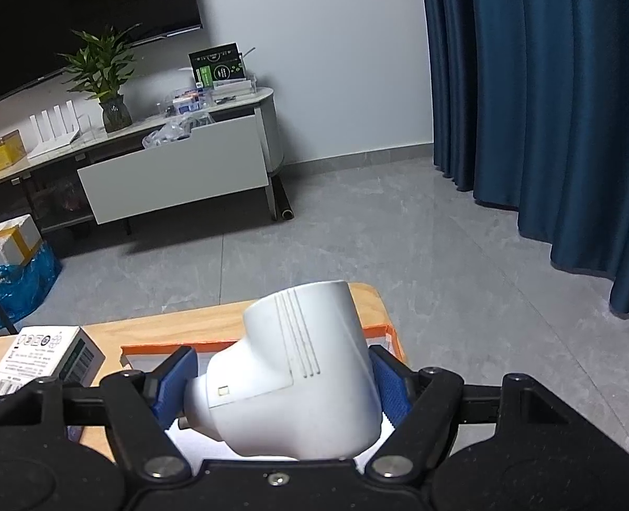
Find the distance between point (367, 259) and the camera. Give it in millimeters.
I'd say 1142 millimeters.
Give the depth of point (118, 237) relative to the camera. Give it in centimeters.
Maybe 145.4 centimeters.
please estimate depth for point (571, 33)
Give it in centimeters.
71.6 centimeters, roughly.
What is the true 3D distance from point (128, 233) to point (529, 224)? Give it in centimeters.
148.0 centimeters or so.
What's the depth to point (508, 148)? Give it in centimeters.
It's about 116.9 centimeters away.
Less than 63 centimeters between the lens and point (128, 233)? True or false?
false
